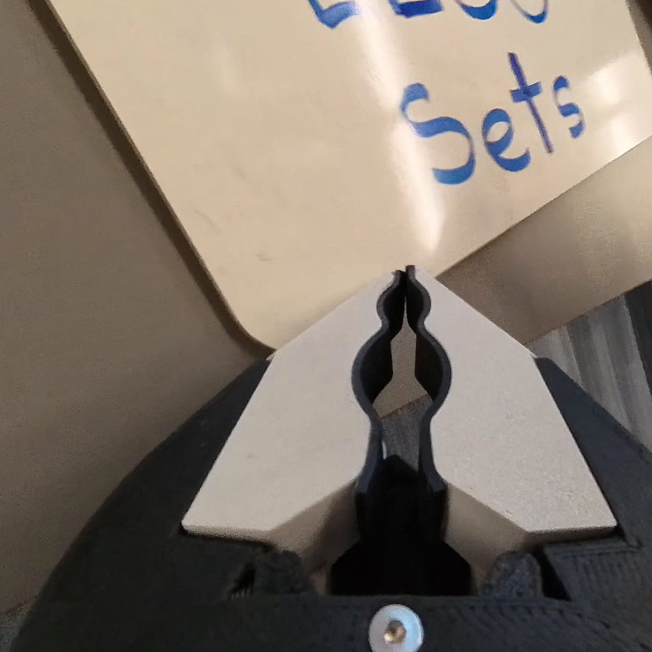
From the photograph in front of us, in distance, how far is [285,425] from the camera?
8.4 centimetres

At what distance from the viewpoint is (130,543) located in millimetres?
70

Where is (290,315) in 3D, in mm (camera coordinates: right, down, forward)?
(-9, -3, 140)

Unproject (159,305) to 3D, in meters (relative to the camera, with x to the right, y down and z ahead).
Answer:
(-0.040, -0.005, 0.125)

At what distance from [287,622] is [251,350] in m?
0.09

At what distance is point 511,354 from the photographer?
0.301 ft

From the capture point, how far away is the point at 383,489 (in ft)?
0.47

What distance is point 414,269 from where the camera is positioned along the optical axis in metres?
0.14

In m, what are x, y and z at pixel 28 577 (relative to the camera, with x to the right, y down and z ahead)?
(-0.059, 0.052, 0.109)

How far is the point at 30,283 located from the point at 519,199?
176mm

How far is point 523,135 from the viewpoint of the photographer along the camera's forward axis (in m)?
0.20

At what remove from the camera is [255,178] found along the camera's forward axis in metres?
0.14

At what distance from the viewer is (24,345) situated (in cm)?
11.3

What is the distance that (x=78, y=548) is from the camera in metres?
0.07
